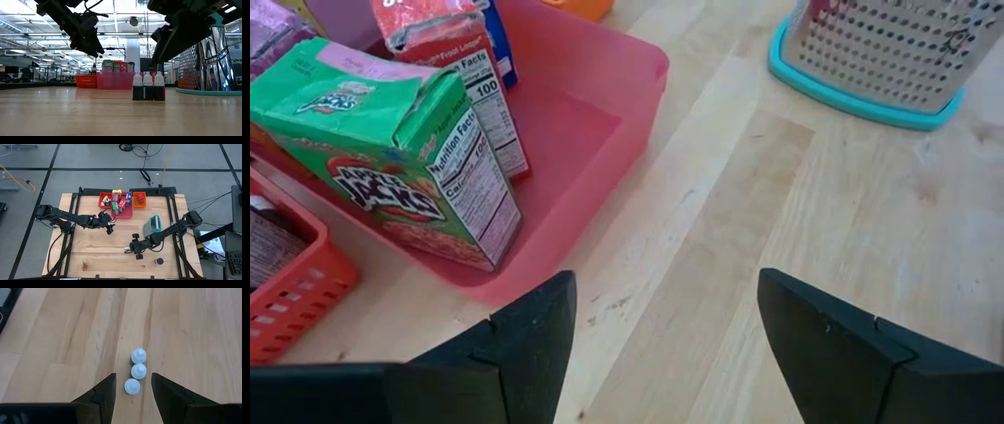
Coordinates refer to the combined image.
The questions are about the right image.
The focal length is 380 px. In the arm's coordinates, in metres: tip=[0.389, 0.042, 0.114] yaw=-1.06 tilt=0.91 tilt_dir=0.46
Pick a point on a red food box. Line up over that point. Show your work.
Red food box: at (452, 48)
Where the gripper would land: (637, 364)
Error right in the image: about -0.088 m
Error up in the image: about 0.109 m
Image right, in the arm's axes = (cos(yaw), sin(yaw)) = (cos(-1.06), sin(-1.06)) = (0.489, -0.872)
Image up, in the arm's axes = (-sin(yaw), cos(yaw)) = (0.872, 0.489)
Move = error right * image right + error up * image up = -0.088 * (0.489, -0.872) + 0.109 * (0.872, 0.489) = (0.052, 0.130) m
New position = tip + move = (0.389, 0.042) + (0.052, 0.130) = (0.441, 0.172) m
Length of the move = sqrt(0.052^2 + 0.130^2) = 0.140 m
Lined up already (within 0.02 m)? 0.140 >= 0.02, so no
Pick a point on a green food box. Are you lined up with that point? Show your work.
Green food box: at (403, 148)
Where the gripper would land: (637, 364)
Error right in the image: about -0.089 m
Error up in the image: about 0.049 m
Image right, in the arm's axes = (cos(yaw), sin(yaw)) = (cos(-1.06), sin(-1.06)) = (0.489, -0.872)
Image up, in the arm's axes = (-sin(yaw), cos(yaw)) = (0.872, 0.489)
Move = error right * image right + error up * image up = -0.089 * (0.489, -0.872) + 0.049 * (0.872, 0.489) = (-0.001, 0.102) m
New position = tip + move = (0.389, 0.042) + (-0.001, 0.102) = (0.388, 0.144) m
Length of the move = sqrt((-0.001)^2 + 0.102^2) = 0.102 m
Lined up (within 0.02 m)? 0.102 >= 0.02, so no
